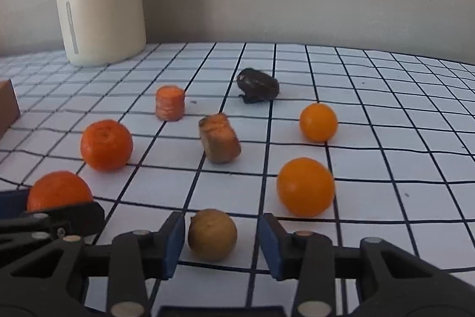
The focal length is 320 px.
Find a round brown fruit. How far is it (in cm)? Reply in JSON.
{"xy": [212, 237], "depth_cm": 13.4}
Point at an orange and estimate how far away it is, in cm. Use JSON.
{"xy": [304, 182], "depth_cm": 17.6}
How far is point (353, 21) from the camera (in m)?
0.473
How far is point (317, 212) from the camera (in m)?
0.178
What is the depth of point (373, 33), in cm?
47.6
